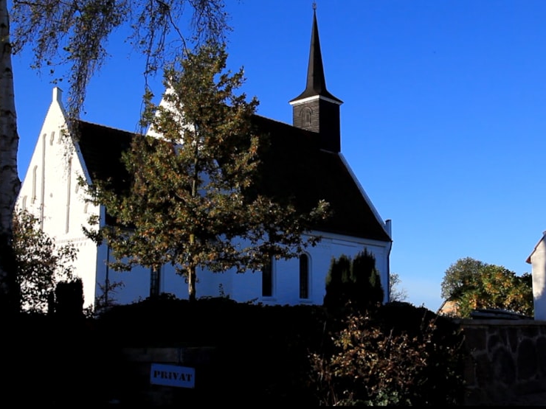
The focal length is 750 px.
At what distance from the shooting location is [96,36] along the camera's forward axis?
12.6 metres

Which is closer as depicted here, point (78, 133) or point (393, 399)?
point (393, 399)

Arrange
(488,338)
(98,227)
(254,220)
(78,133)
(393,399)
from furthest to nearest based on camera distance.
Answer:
(98,227)
(254,220)
(78,133)
(488,338)
(393,399)

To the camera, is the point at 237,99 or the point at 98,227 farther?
the point at 98,227

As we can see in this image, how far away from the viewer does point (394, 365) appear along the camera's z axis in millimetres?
9042

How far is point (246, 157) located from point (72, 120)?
20.6 feet

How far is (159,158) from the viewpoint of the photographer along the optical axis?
62.9 ft

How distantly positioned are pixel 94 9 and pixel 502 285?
1803cm

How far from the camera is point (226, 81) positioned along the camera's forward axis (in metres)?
19.8

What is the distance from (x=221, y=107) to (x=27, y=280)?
6.83 metres

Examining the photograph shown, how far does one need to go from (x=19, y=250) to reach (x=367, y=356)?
11.1 meters

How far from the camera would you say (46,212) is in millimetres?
27447

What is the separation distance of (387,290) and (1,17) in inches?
965

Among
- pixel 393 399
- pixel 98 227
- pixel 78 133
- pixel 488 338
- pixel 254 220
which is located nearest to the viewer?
pixel 393 399

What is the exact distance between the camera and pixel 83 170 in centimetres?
2550

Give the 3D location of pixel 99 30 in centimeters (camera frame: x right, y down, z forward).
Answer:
(-290, -291, 1262)

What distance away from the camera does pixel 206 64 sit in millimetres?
19604

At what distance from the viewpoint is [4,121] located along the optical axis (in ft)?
38.6

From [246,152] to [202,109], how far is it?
162 cm

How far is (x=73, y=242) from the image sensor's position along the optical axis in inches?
1018

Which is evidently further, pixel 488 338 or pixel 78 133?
pixel 78 133

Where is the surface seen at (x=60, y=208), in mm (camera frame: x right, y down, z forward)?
(-7560, 132, 26980)

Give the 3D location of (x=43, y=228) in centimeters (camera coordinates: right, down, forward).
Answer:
(-834, 89, 2750)
